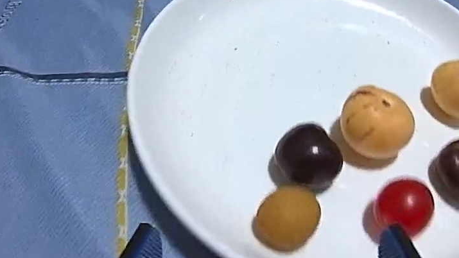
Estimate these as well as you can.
Prompt: To drag the dark plum toward the middle of the image, which side of it do you hold, right or left?
Response: left

Prompt: The dark plum lands on which side, left or right, if the image is flipped side-to-side?
Response: left

